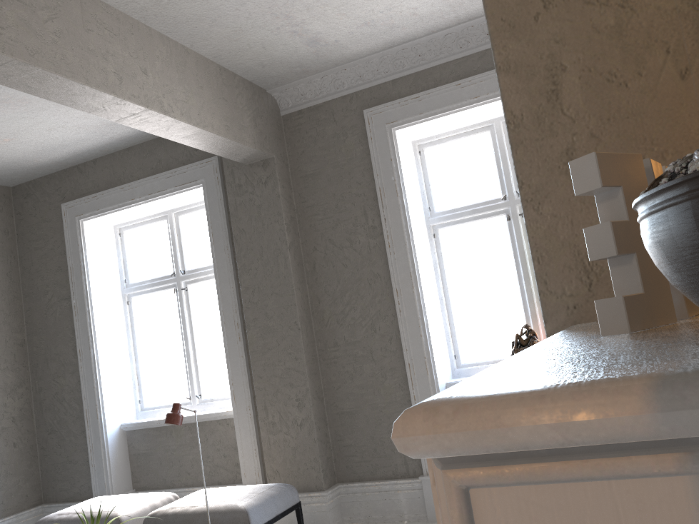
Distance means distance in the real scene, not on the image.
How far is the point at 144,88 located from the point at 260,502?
253 centimetres

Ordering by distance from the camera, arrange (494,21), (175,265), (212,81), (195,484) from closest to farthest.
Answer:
1. (494,21)
2. (212,81)
3. (195,484)
4. (175,265)

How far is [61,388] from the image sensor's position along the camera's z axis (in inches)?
232

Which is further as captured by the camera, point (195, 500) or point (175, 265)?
point (175, 265)

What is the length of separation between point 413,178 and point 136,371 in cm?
324

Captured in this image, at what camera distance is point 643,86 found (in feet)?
2.69

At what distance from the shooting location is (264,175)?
15.9 feet

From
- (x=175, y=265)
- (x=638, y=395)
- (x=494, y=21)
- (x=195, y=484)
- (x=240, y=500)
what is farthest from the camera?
(x=175, y=265)

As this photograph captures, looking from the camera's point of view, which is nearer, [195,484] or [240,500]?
[240,500]

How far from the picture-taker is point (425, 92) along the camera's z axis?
4493 millimetres

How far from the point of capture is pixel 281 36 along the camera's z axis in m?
4.08

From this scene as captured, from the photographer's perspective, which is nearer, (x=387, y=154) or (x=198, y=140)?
(x=198, y=140)

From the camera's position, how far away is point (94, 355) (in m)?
5.71

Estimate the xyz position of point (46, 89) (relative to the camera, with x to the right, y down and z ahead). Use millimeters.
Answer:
(-1495, -851, 3191)

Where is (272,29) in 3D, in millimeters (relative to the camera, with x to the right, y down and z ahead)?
(-481, -1453, 3986)

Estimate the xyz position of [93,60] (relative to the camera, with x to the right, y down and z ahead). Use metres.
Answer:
(-1.30, -1.03, 3.28)

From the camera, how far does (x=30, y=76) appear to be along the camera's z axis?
3038mm

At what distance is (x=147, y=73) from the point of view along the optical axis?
365cm

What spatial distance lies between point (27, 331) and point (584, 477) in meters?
6.69

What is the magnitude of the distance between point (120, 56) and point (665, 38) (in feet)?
10.6

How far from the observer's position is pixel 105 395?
18.7 ft

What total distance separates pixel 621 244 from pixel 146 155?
5.56 metres

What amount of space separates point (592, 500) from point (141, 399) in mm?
6239
